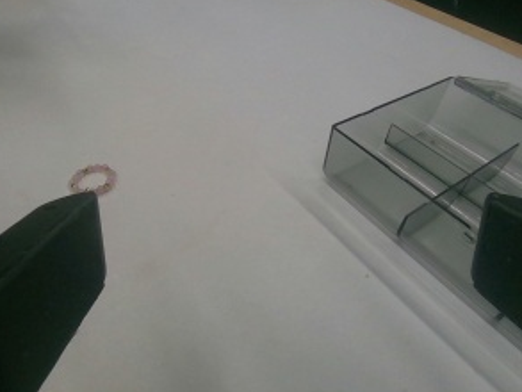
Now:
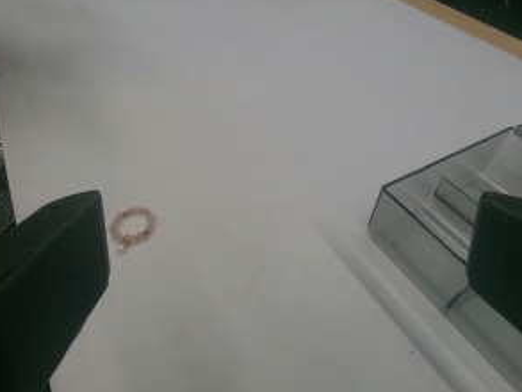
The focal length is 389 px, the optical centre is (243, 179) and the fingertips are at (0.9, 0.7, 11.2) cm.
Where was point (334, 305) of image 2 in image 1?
[293, 241]
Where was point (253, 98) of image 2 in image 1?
[209, 67]
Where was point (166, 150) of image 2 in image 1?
[125, 114]
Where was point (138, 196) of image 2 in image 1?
[97, 155]
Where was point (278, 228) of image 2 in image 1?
[237, 178]
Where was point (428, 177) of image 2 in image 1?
[377, 123]
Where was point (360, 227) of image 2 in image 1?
[316, 174]
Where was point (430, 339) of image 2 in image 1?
[384, 265]
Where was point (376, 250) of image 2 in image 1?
[332, 193]
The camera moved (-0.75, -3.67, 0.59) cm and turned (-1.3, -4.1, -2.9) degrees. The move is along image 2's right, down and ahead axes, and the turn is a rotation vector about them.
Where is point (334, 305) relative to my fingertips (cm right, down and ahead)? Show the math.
Match in image 1: (293, 241)
Lens distortion: small
Without the rotation = (293, 241) rotated by (1.3, 4.1, 2.9) degrees = (318, 236)
Shift in y = 236 − 305 = -69 px
Pixels from centre = 236 − 179 = 57 px
Depth = (focal length × move down − pixels from centre × move ahead) ÷ shift = (389 × (-3.67) − 57 × 0.59) ÷ (-69) = (-1427.63 − 33.63) ÷ (-69) = -1461.26 ÷ (-69) = 21.2 cm
Right of the camera = (x − centre x) × depth ÷ focal length = (334 − 243) × 21.2 ÷ 389 = 5.0 cm
Down from the camera = (y − centre y) × depth ÷ focal length = (305 − 179) × 21.2 ÷ 389 = 6.9 cm
From the fingertips = (right, down, depth) − fingertips = (5.0, 6.9, 21.2) − (0.9, 0.7, 11.2) = (4.1, 6.2, 10.0) cm
Would the fingertips close on that exact spot? no
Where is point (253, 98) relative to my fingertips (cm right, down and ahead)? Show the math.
Match in image 1: (209, 67)
Lens distortion: small
Without the rotation = (209, 67) rotated by (1.3, 4.1, 2.9) degrees = (243, 57)
Shift in y = 57 − 98 = -41 px
Pixels from centre = 57 − 179 = -122 px
Depth = (focal length × move down − pixels from centre × move ahead) ÷ shift = (389 × (-3.67) − (-122) × 0.59) ÷ (-41) = (-1427.63 − (-71.98)) ÷ (-41) = -1355.65 ÷ (-41) = 33.1 cm
Right of the camera = (x − centre x) × depth ÷ focal length = (253 − 243) × 33.1 ÷ 389 = 0.9 cm
Down from the camera = (y − centre y) × depth ÷ focal length = (98 − 179) × 33.1 ÷ 389 = -6.9 cm
From the fingertips = (right, down, depth) − fingertips = (0.9, -6.9, 33.1) − (0.9, 0.7, 11.2) = (0.0, -7.6, 21.9) cm
Would the fingertips close on that exact spot? no
